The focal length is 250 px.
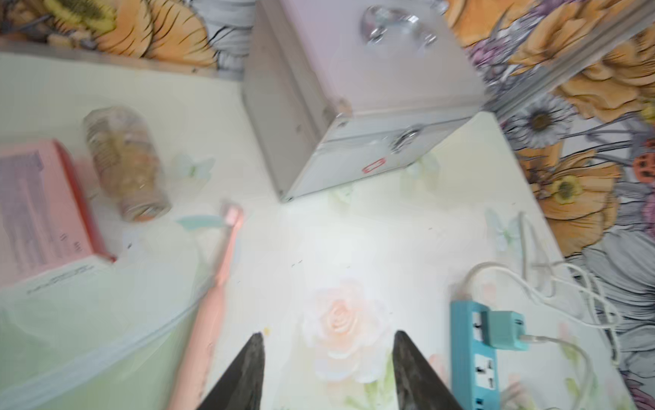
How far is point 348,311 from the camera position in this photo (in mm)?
315

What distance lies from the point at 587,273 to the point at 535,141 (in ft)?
1.039

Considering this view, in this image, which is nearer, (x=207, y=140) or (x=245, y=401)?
(x=245, y=401)

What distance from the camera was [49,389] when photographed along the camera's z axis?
0.648 ft

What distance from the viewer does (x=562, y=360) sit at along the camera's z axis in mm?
442

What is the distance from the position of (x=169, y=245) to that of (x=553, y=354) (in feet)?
2.042

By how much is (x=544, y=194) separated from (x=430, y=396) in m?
0.780

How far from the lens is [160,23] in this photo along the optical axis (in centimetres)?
30.6

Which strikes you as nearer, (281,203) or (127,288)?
(127,288)

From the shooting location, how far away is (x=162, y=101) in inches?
12.30

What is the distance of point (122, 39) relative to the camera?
30.9 centimetres

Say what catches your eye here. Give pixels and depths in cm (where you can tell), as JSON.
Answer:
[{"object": "clear bottle", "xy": [125, 166]}, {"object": "red box", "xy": [29, 212]}, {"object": "teal charger", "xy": [501, 329], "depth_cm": 32.4}]

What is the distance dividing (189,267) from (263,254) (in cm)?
7.6

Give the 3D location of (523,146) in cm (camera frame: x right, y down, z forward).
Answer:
(52.5, -14.8, 67.1)

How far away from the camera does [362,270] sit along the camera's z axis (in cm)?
34.3

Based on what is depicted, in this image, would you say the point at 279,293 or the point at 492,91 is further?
the point at 492,91

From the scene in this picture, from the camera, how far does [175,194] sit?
28.1 centimetres

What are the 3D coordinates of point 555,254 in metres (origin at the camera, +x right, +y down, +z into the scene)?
(0.502, 0.102, 0.549)
